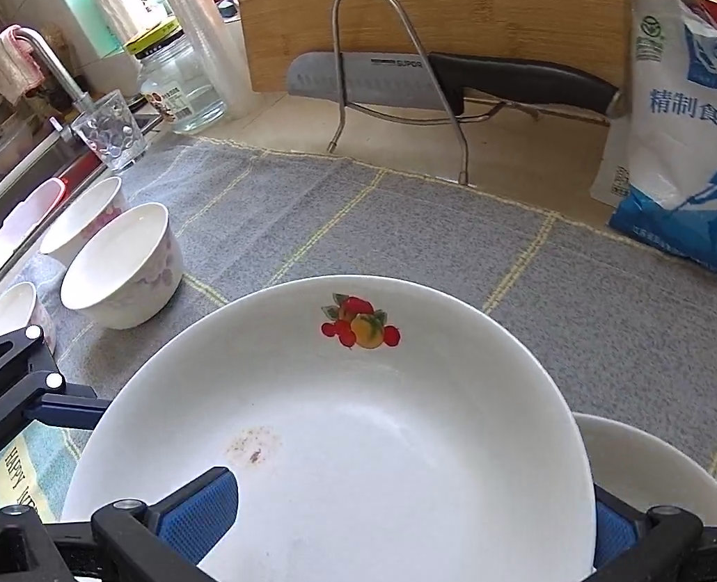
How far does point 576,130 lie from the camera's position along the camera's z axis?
0.371 m

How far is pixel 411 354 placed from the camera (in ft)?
0.533

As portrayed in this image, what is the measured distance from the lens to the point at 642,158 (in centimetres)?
26.0

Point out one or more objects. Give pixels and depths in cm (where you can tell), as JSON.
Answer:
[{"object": "knife", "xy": [451, 82], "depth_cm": 33.3}, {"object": "grey mat", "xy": [416, 228], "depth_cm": 34.8}, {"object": "wire rack", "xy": [337, 39]}, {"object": "blue-and-white salt bag", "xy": [700, 178], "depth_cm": 22.6}, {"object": "white fruit-print plate", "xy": [360, 430], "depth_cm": 16.7}, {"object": "sink", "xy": [19, 186], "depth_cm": 108.2}]

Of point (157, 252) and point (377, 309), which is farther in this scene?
point (157, 252)

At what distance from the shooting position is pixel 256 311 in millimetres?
182

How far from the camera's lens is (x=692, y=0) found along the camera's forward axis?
210 mm

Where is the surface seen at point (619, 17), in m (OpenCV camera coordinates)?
(0.147, -0.167, 0.246)

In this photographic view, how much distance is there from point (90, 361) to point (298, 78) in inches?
11.90

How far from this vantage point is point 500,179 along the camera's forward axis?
1.165 feet

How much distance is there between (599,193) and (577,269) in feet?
0.242

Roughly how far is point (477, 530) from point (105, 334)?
373 millimetres

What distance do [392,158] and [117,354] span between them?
27.0 centimetres

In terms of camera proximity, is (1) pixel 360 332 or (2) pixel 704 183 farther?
(2) pixel 704 183

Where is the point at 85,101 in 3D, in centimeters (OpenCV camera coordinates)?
(-50.0, -35.9, 81.3)

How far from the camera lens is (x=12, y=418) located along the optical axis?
0.171 metres

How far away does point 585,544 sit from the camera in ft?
0.302

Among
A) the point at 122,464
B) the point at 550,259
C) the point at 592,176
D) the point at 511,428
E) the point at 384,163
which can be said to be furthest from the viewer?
the point at 384,163
